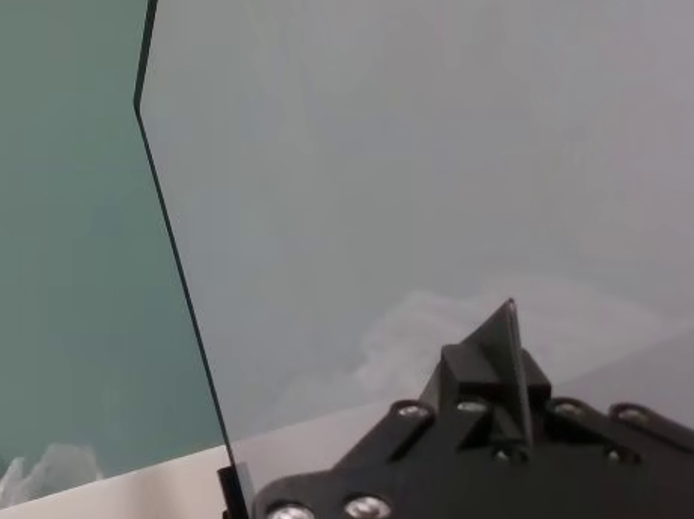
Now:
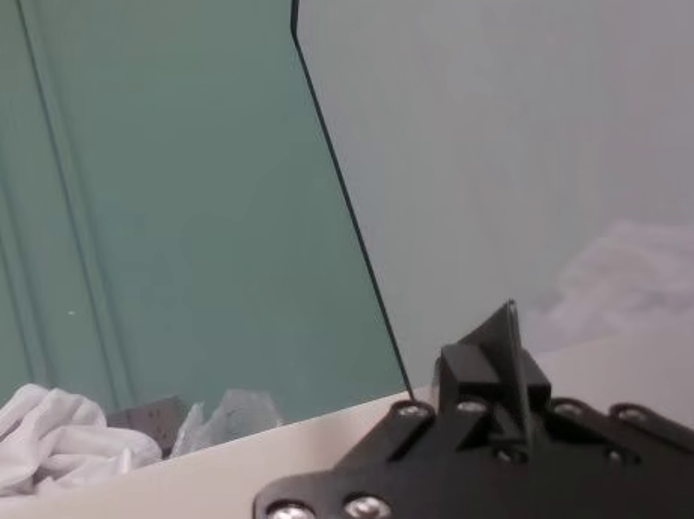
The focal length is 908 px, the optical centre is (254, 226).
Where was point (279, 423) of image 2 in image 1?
[99, 477]
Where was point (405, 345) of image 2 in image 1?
[228, 399]
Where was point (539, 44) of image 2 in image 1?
[355, 158]
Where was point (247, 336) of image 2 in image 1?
[68, 390]
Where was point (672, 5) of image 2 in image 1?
[448, 148]
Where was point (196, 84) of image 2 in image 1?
[29, 139]
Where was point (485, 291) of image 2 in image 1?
[303, 352]
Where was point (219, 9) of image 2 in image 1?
[56, 68]
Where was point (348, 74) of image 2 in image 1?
[189, 152]
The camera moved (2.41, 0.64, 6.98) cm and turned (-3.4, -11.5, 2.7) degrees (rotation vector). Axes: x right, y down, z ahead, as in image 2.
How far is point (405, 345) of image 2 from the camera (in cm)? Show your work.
Match in image 1: (228, 399)
Lens distortion: small
Without the rotation = (228, 399) rotated by (3.4, 11.5, -2.7) degrees = (418, 342)
Shift in x = 418 - 405 = 13 px
Pixels from centre = 418 - 254 = 164 px
Depth = (focal length * move right - pixels from centre * move ahead) / shift = (908 * 2.41 - 164 * 6.98) / 13 = (2188.28 - 1144.72) / 13 = 1043.56 / 13 = 80.3 cm
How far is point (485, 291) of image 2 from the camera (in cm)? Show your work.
Match in image 1: (303, 352)
Lens distortion: small
Without the rotation = (303, 352) rotated by (3.4, 11.5, -2.7) degrees = (494, 294)
Shift in x = 494 - 485 = 9 px, too small to triangulate
Depth ≈ 51.2 cm
